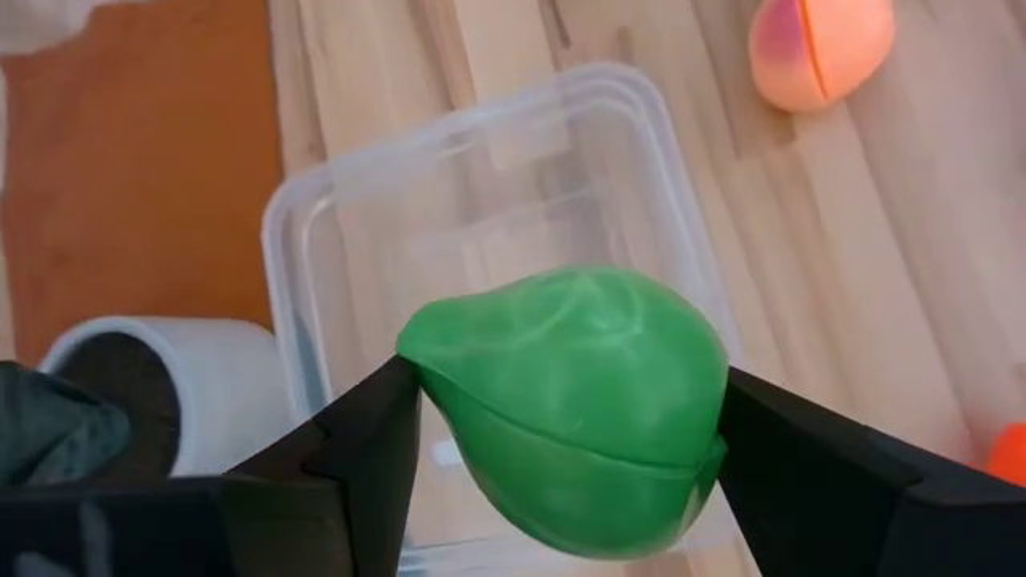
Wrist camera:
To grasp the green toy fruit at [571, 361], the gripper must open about 46 millimetres.
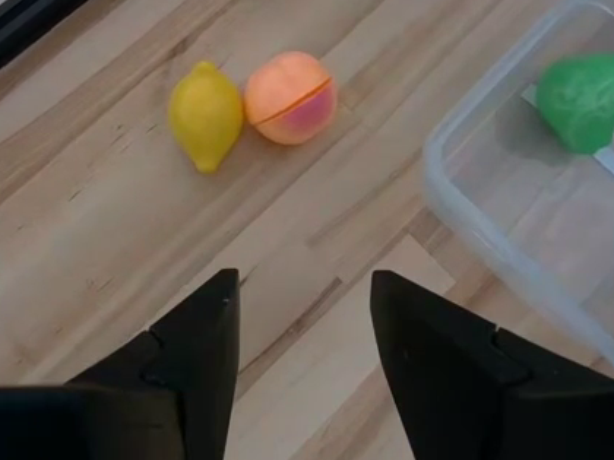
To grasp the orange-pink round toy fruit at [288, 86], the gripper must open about 50 millimetres.
